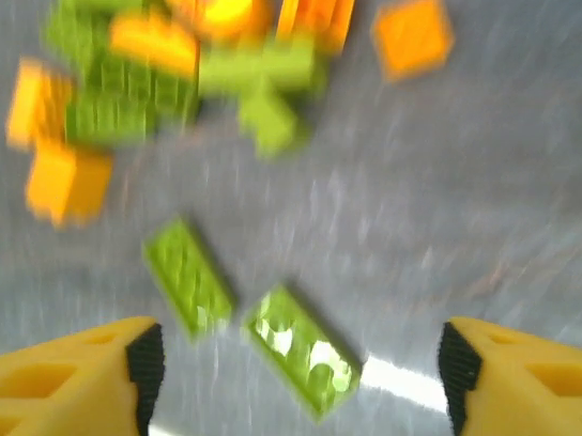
(1) From the camera's view, which side of the green lego near <322, 371> should I push, left or right, to slide it away from the olive-green lego near <98, 120>?
Solution: left
(2) Trading the positions of the green lego near <322, 371> and the small orange lego near <67, 182>, which of them, the green lego near <322, 371> or the small orange lego near <67, 182>, moves to the left?
Solution: the green lego
(3) Is the small orange lego near <67, 182> neither left of the centre nor in the exact middle of the photo?
Solution: no
(4) If the gripper moved sideways into the olive-green lego near <98, 120>, which side of the gripper, right or left, would lead into the contact, as the camera sees it?
Solution: left
